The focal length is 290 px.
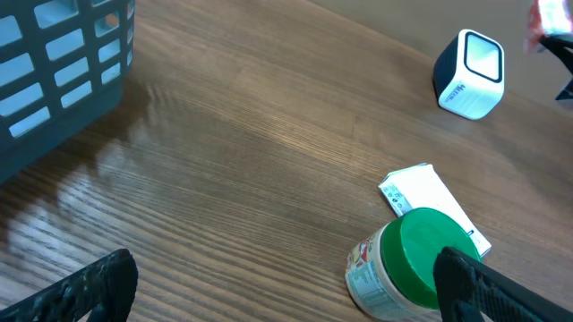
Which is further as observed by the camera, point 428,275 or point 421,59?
point 421,59

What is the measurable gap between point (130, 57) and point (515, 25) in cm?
63.0

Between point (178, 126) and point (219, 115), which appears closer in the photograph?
point (178, 126)

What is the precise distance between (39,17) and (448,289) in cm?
22.4

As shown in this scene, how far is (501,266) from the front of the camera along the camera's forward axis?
1.049 ft

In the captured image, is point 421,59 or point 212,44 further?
point 421,59

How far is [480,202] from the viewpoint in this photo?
1.216 ft

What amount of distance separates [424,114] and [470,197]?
0.146m

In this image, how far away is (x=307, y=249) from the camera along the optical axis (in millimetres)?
258

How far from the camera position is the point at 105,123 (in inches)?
10.44

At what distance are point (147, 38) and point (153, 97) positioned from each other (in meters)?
0.101

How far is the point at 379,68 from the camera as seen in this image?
488 mm

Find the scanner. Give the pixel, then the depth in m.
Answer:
[468,63], 0.449 m

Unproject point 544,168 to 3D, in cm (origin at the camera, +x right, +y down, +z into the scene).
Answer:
(42.4, 1.1, 47.3)

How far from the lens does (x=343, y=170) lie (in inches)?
12.84

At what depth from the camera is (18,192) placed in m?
0.210

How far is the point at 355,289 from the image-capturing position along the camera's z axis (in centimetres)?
23.2

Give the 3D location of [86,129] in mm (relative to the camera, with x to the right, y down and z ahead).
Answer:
(-179, -29, 256)
